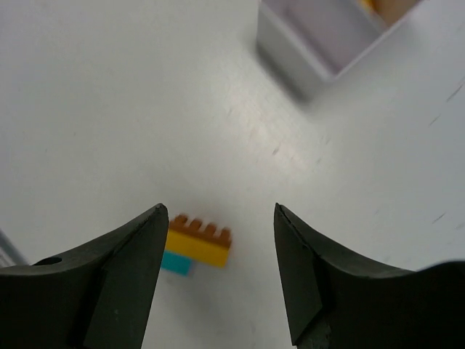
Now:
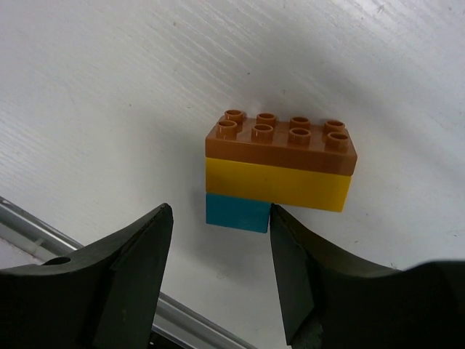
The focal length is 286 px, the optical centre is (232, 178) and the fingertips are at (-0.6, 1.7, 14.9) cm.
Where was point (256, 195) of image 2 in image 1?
[186, 254]
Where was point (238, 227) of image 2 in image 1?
[173, 271]
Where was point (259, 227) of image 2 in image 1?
[185, 273]
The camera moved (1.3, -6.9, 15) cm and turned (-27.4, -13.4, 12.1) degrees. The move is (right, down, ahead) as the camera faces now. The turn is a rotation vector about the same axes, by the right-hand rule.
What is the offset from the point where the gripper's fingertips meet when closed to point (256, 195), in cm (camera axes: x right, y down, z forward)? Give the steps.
Same point in image 1: (186, 254)
Lens distortion: small
Without the rotation = (186, 254) rotated by (27.4, 13.4, -12.1) degrees = (256, 116)
Disparity in y = 116 − 195 = -79 px
Pixels from centre = 116 − 178 = -62 px
Depth = (focal length × move down − pixels from centre × move ahead) ÷ disparity = (286 × (-6.9) − (-62) × 15) ÷ (-79) = (-1973.4 − (-930)) ÷ (-79) = -1043.4 ÷ (-79) = 13.2 cm
Right of the camera = (x − centre x) × depth ÷ focal length = (256 − 232) × 13.2 ÷ 286 = 1.1 cm
Down from the camera = (y − centre y) × depth ÷ focal length = (195 − 178) × 13.2 ÷ 286 = 0.8 cm
Offset = (right, down, depth) − fingertips = (1.1, 0.8, 13.2) − (-0.6, 1.7, 14.9) = (1.7, -0.9, -1.7) cm
Between the fingers? no
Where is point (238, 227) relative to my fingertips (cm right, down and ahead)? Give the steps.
Same point in image 1: (173, 271)
Lens distortion: small
Without the rotation = (173, 271) rotated by (27.4, 13.4, -12.1) degrees = (248, 133)
Disparity in y = 133 − 227 = -94 px
Pixels from centre = 133 − 178 = -45 px
Depth = (focal length × move down − pixels from centre × move ahead) ÷ disparity = (286 × (-6.9) − (-45) × 15) ÷ (-94) = (-1973.4 − (-675)) ÷ (-94) = -1298.4 ÷ (-94) = 13.8 cm
Right of the camera = (x − centre x) × depth ÷ focal length = (238 − 232) × 13.8 ÷ 286 = 0.3 cm
Down from the camera = (y − centre y) × depth ÷ focal length = (227 − 178) × 13.8 ÷ 286 = 2.4 cm
Offset = (right, down, depth) − fingertips = (0.3, 2.4, 13.8) − (-0.6, 1.7, 14.9) = (0.9, 0.7, -1.1) cm
Between the fingers? yes
